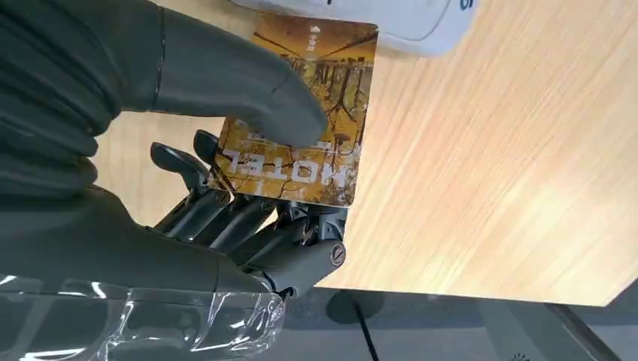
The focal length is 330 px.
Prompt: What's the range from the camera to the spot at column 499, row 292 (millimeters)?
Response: 345 mm

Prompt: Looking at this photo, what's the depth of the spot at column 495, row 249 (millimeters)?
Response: 297 mm

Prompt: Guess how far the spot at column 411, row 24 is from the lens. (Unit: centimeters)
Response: 15.8 cm

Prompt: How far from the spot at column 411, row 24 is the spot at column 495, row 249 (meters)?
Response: 0.228 m

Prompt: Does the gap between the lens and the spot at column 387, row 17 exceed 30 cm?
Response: Nope

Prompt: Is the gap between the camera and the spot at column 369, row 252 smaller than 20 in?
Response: Yep

